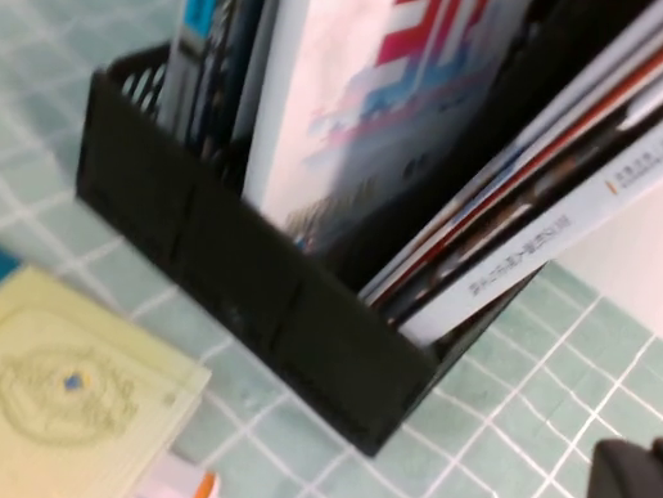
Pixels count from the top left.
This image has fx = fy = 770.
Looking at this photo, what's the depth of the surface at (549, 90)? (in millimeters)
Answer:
389 mm
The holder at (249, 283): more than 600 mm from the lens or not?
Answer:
No
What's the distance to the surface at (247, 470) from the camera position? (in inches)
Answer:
15.0 in
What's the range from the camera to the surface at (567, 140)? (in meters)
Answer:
0.304 m
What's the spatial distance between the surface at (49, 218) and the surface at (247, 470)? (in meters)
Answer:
0.190 m
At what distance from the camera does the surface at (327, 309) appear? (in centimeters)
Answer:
37.9 cm
